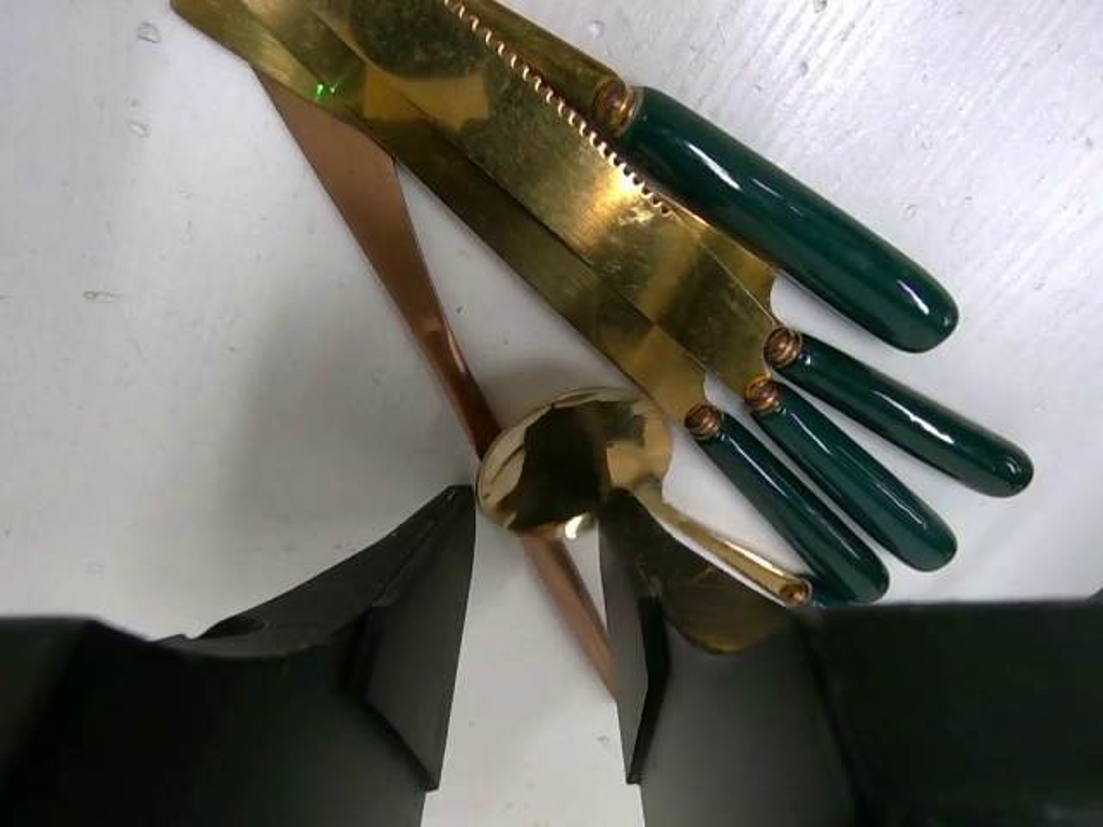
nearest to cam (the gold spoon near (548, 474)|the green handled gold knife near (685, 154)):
the green handled gold knife
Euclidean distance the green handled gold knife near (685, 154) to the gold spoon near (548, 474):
6.4 cm
